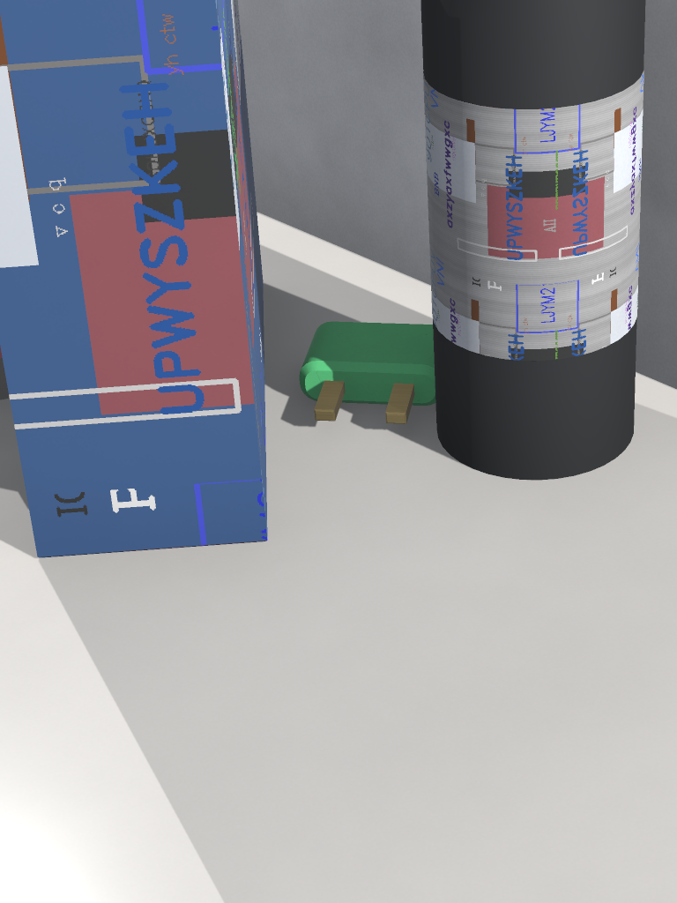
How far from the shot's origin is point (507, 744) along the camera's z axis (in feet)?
1.489

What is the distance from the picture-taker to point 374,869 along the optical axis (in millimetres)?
421

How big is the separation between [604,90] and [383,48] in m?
0.152

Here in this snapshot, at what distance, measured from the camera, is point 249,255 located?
0.550 meters

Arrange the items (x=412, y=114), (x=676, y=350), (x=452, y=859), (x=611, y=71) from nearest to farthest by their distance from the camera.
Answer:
(x=452, y=859) < (x=611, y=71) < (x=676, y=350) < (x=412, y=114)

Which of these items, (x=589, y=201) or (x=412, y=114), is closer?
(x=589, y=201)

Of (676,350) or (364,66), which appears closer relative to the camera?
(676,350)

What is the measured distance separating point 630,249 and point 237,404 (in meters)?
0.119

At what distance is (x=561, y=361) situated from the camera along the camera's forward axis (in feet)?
1.742

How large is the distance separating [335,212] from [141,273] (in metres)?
0.209

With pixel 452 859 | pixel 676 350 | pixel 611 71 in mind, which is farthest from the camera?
pixel 676 350

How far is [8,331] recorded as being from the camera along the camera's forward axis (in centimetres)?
49.3

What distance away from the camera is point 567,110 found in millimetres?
492

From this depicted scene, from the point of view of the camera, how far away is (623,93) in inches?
19.62

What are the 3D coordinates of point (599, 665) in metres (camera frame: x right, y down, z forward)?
(0.066, 0.054, 0.477)

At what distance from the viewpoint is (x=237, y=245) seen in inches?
19.03

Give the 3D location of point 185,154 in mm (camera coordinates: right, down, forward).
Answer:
(-38, -74, 470)

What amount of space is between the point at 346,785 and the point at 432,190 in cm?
17.4

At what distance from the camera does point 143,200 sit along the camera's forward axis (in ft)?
1.560

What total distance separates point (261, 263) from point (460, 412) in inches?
5.55

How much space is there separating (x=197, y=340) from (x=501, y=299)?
0.285 ft

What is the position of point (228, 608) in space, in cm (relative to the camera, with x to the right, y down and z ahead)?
(-3.0, 4.2, 50.7)

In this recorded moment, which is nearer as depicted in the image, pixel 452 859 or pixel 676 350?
pixel 452 859
